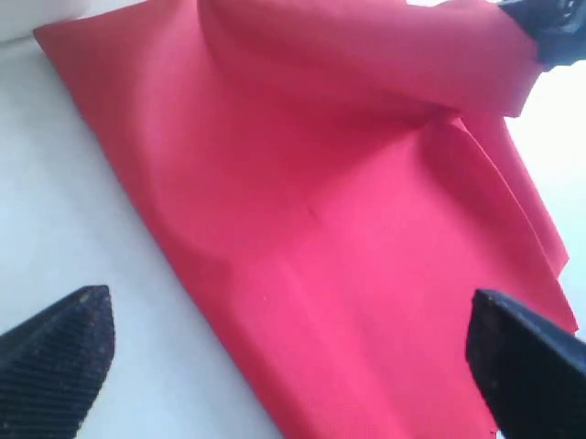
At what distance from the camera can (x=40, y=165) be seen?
0.779 ft

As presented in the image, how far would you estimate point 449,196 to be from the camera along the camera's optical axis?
0.388m

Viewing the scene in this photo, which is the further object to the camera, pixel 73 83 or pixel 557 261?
pixel 557 261

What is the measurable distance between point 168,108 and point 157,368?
0.147 meters

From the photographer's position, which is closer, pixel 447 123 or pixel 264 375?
pixel 264 375

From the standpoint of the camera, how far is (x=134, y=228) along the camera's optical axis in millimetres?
256

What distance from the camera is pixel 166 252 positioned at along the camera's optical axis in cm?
25.4

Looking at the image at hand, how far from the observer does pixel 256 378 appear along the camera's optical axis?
0.881ft

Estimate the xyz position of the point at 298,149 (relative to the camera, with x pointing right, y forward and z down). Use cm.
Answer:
(0.4, 31.2, -3.5)

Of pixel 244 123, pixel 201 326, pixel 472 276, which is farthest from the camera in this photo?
pixel 472 276

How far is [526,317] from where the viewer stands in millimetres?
100

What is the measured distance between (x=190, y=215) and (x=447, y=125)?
24.0cm

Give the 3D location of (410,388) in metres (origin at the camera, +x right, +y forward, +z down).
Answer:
(0.085, 0.326, 0.136)

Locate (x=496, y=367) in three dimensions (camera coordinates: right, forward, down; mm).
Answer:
(47, 105, 39)

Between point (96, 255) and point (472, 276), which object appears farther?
point (472, 276)

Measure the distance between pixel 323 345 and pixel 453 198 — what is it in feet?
0.594

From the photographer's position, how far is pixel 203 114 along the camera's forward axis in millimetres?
279

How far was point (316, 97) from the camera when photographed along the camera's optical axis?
0.308 m

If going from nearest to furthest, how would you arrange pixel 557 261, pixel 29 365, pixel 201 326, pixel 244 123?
pixel 29 365, pixel 201 326, pixel 244 123, pixel 557 261

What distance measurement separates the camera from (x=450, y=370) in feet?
1.146

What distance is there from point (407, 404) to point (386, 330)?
0.053m

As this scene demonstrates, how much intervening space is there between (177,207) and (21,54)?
0.375 feet

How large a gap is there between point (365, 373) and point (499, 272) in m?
0.171
